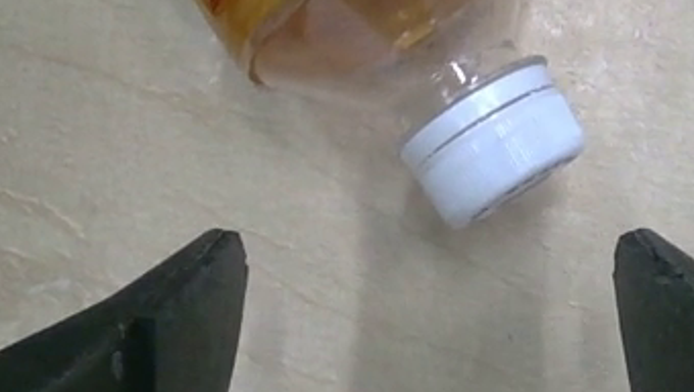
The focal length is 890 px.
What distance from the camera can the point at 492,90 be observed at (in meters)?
0.146

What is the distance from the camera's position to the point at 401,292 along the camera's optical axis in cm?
19.2

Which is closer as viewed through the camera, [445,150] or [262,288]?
[445,150]

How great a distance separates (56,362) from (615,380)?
0.125 metres

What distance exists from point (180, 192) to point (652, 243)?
0.110m

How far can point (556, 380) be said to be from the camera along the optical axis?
0.184 m

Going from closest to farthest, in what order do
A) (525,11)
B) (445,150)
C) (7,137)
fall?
(445,150), (525,11), (7,137)

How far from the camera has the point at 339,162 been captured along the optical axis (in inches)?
7.77

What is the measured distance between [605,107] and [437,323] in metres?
0.059

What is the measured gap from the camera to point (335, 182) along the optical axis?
7.76 inches

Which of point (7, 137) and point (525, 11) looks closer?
point (525, 11)

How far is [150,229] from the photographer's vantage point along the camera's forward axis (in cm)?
20.4

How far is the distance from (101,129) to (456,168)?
0.316 feet

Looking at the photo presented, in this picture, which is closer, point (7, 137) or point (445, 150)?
point (445, 150)

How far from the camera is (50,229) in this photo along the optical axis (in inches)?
8.21

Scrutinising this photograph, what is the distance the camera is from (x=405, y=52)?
15.5cm

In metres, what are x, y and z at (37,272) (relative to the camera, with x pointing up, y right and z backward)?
(-0.017, -0.069, -0.208)

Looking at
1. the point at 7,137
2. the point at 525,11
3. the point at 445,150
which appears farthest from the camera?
the point at 7,137

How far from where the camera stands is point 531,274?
18.7 centimetres

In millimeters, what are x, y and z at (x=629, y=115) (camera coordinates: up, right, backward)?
(18, 62, -186)

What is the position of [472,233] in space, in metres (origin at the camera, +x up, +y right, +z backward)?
(-0.008, 0.028, -0.190)

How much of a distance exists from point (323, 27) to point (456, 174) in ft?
0.109

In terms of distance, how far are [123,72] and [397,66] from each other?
8.0 centimetres
